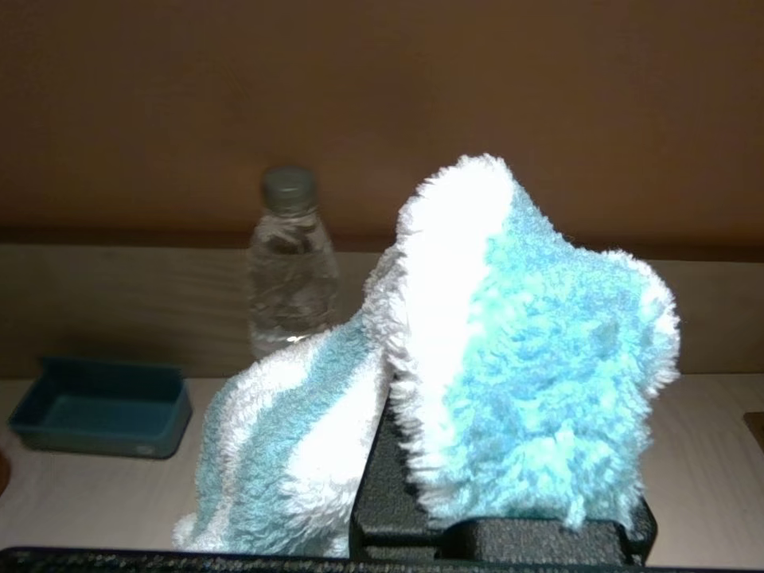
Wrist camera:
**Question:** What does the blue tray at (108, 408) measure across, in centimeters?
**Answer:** 7.1 cm.

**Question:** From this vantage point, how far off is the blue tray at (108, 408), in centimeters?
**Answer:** 42.6 cm.

